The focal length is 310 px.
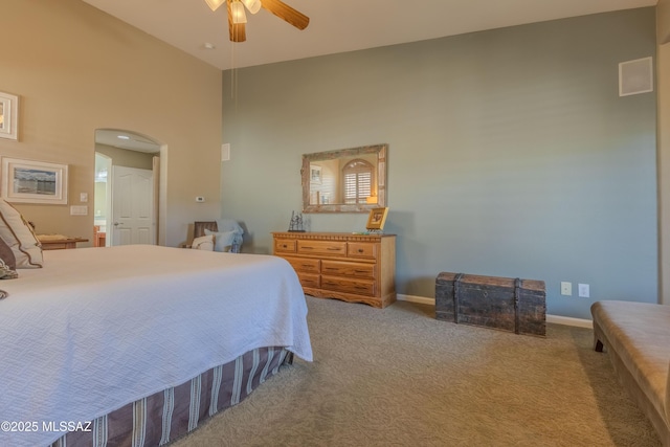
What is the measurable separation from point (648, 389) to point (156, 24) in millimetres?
5216

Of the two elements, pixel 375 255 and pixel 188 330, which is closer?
pixel 188 330

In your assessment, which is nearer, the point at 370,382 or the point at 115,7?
the point at 370,382

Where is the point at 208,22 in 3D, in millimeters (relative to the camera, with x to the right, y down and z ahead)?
(-1477, -2354, 3658)

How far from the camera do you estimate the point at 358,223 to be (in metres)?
4.05

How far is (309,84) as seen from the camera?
4.40 metres

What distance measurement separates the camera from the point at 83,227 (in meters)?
3.50

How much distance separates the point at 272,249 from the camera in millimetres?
4516

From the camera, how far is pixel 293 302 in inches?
72.5

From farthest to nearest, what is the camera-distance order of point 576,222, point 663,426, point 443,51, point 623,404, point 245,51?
point 245,51, point 443,51, point 576,222, point 623,404, point 663,426

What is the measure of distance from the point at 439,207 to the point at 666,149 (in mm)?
1944

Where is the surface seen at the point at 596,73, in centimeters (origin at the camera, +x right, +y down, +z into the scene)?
(249, -143, 298)

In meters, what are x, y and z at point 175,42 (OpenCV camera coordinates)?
(-2.14, -2.43, 4.19)

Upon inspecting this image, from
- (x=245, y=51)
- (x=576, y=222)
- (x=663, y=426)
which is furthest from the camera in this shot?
(x=245, y=51)

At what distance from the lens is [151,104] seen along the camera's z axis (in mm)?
4125

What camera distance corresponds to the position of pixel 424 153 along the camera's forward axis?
368 centimetres

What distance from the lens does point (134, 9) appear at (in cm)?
348

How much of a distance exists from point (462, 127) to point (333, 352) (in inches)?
108

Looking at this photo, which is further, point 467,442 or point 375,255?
point 375,255

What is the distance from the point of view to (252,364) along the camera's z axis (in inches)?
66.0

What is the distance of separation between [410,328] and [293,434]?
1.67 m

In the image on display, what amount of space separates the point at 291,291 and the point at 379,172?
2445 mm

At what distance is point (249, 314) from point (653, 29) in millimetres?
4165
